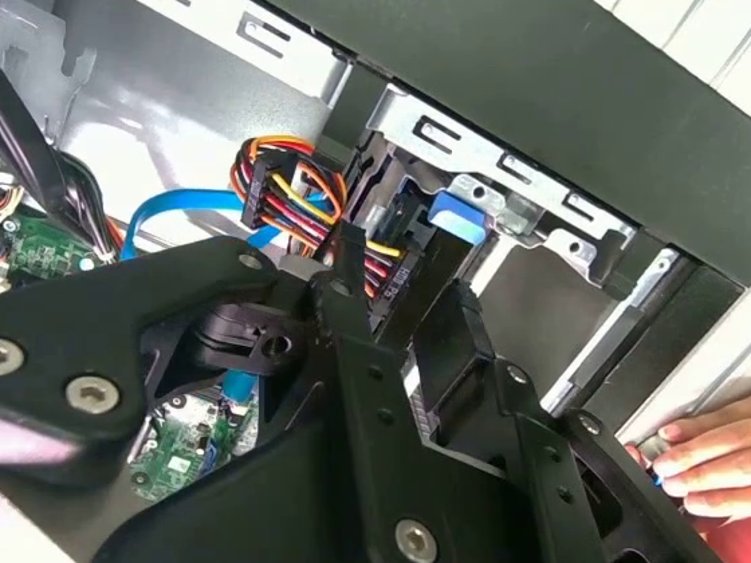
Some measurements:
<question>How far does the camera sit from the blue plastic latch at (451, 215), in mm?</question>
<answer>about 150 mm</answer>
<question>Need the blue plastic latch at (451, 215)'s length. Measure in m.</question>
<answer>about 0.017 m</answer>
